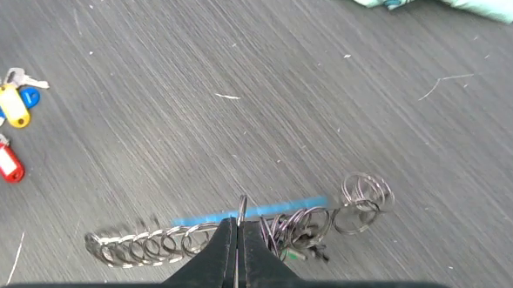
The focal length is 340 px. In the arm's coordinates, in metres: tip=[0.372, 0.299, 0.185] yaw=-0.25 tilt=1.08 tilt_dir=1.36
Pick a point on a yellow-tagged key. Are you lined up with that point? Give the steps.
Yellow-tagged key: pixel (8, 97)
Going straight down, the gripper lands at: (255, 243)
Gap right in the picture ≈ -0.261 m
Gap up in the picture ≈ 0.154 m
Picture right, in the arm's axes = (cos(yaw), sin(yaw)) = (cos(-0.25), sin(-0.25)) = (0.969, -0.247)
Picture up, in the arm's axes = (-sin(yaw), cos(yaw)) = (0.247, 0.969)
Move = gap right * picture right + gap up * picture up = -0.261 * (0.969, -0.247) + 0.154 * (0.247, 0.969) = (-0.215, 0.214) m
Target = tip + move = (0.372, 0.299) + (-0.215, 0.214) = (0.157, 0.513) m
Distance to move = sqrt((-0.215)^2 + 0.214^2) = 0.303 m
Lined up (within 0.02 m)? 0.303 >= 0.02, so no
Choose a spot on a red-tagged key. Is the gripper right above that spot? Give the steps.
Red-tagged key: pixel (2, 157)
Going straight down, the gripper lands at: (255, 243)
Gap right in the picture ≈ -0.262 m
Gap up in the picture ≈ 0.090 m
Picture right, in the arm's axes = (cos(yaw), sin(yaw)) = (cos(-0.25), sin(-0.25)) = (0.969, -0.247)
Picture up, in the arm's axes = (-sin(yaw), cos(yaw)) = (0.247, 0.969)
Move = gap right * picture right + gap up * picture up = -0.262 * (0.969, -0.247) + 0.090 * (0.247, 0.969) = (-0.232, 0.152) m
Target = tip + move = (0.372, 0.299) + (-0.232, 0.152) = (0.140, 0.451) m
Distance to move = sqrt((-0.232)^2 + 0.152^2) = 0.277 m
Lined up (within 0.02 m)? 0.277 >= 0.02, so no
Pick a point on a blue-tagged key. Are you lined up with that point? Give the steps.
Blue-tagged key: pixel (30, 95)
Going straight down, the gripper lands at: (255, 243)
Gap right in the picture ≈ -0.241 m
Gap up in the picture ≈ 0.158 m
Picture right, in the arm's axes = (cos(yaw), sin(yaw)) = (cos(-0.25), sin(-0.25)) = (0.969, -0.247)
Picture up, in the arm's axes = (-sin(yaw), cos(yaw)) = (0.247, 0.969)
Move = gap right * picture right + gap up * picture up = -0.241 * (0.969, -0.247) + 0.158 * (0.247, 0.969) = (-0.195, 0.213) m
Target = tip + move = (0.372, 0.299) + (-0.195, 0.213) = (0.177, 0.512) m
Distance to move = sqrt((-0.195)^2 + 0.213^2) = 0.289 m
Lined up (within 0.02 m)? 0.289 >= 0.02, so no
